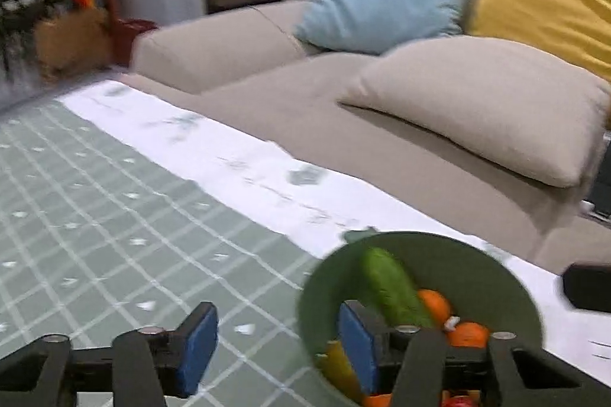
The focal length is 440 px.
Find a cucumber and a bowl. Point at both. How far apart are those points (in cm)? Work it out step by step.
Cucumber: pixel (395, 293), depth ≈ 34.6 cm
Bowl: pixel (481, 290), depth ≈ 35.9 cm
Gap in the image plane ≈ 8.6 cm
Depth gap = 35.9 - 34.6 = 1.3 cm
Straight-line distance = sqrt(gap in the image plane^2 + depth gap^2) = sqrt(8.6^2 + 1.3^2) = 8.7 cm
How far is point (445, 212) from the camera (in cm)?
54.7
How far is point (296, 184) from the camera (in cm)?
59.7
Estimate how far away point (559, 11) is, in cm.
74.1
